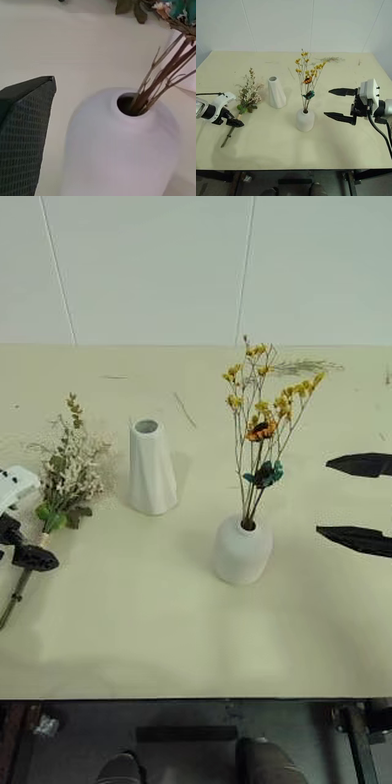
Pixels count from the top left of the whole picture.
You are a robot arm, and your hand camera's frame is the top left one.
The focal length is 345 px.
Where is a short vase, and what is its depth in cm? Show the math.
Location: (120, 173)
Edge pixels: (65, 138), (166, 188)
Apparent size = sqrt((166 - 65)^2 + (188 - 138)^2) = 113 px
Physical size: about 7.1 cm
Distance = focal length * physical size / apparent size = 345 * 7.1 / 113 = 21.7 cm
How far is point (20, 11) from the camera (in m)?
0.424
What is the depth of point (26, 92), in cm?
8.1
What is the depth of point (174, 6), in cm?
16.2
